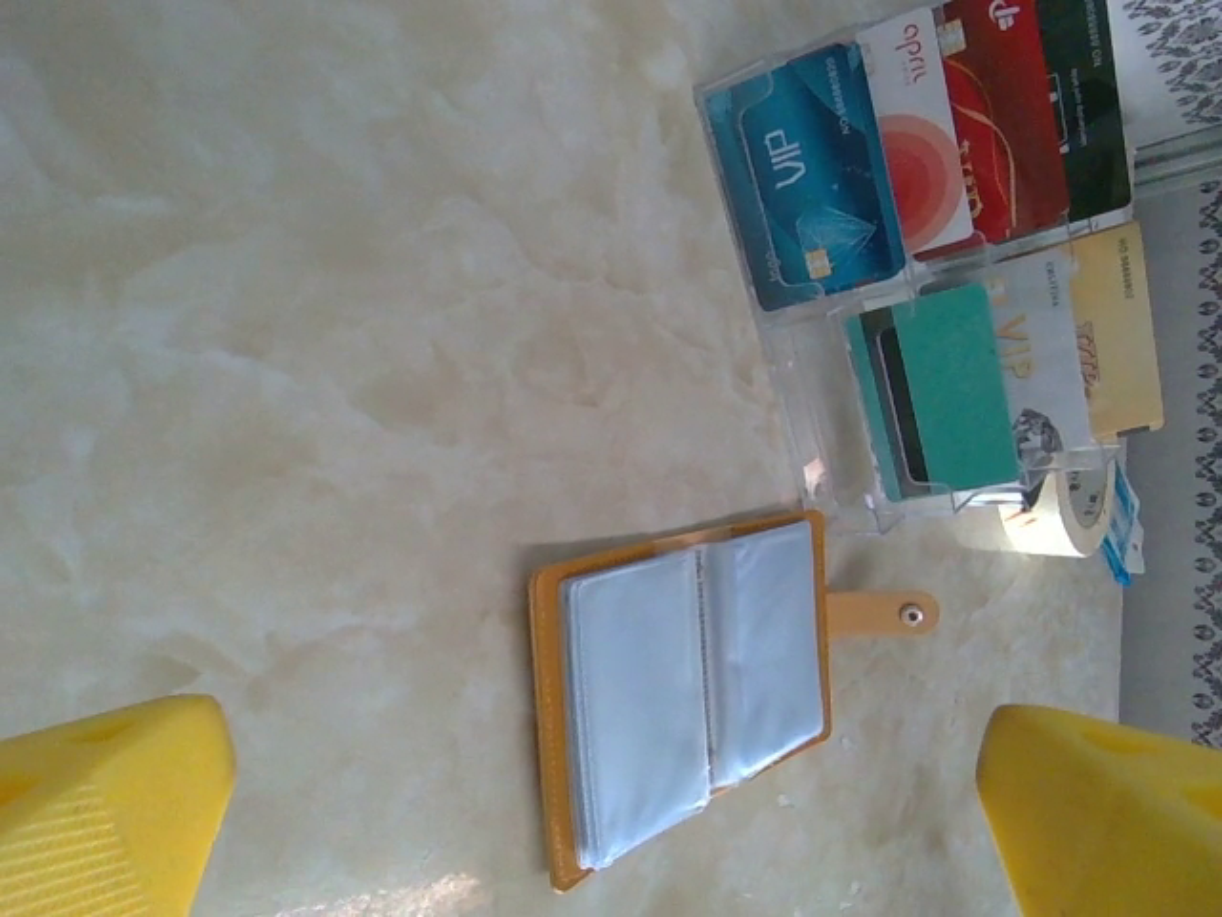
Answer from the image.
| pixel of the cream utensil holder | cream utensil holder not found |
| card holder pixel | (678, 688) |
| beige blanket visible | N |
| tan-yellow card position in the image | (1116, 325) |
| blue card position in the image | (812, 172) |
